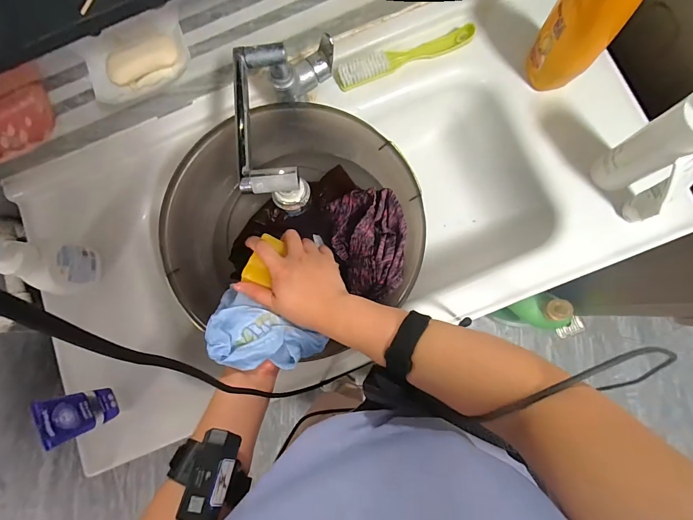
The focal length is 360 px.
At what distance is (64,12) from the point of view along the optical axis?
1.174ft

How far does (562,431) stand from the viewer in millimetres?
235

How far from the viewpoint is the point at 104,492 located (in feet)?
2.430

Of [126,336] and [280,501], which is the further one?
[126,336]

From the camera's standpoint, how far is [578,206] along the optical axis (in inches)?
21.70

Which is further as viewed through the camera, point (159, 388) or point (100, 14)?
point (159, 388)

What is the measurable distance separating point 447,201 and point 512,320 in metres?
0.825

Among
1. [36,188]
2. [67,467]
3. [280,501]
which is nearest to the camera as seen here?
[280,501]

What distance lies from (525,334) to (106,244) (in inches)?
52.30

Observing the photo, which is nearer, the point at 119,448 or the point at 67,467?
the point at 119,448

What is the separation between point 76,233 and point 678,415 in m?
1.808

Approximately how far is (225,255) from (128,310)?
0.587ft

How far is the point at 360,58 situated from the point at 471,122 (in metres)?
0.228

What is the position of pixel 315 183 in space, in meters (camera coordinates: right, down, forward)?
(-0.053, -0.131, 0.611)

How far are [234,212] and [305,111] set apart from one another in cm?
21.4

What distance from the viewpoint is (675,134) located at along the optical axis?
419 mm

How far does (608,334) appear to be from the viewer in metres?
1.298

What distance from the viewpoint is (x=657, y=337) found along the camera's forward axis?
4.141 feet

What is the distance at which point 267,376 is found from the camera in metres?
0.403

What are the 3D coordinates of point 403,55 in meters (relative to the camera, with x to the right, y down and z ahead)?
(0.097, -0.349, 0.609)

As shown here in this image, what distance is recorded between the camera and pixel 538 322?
1077 millimetres

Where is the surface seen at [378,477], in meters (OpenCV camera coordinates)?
(0.024, 0.166, 0.273)

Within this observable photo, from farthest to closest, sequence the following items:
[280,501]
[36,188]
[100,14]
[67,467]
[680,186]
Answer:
[67,467] → [36,188] → [680,186] → [100,14] → [280,501]
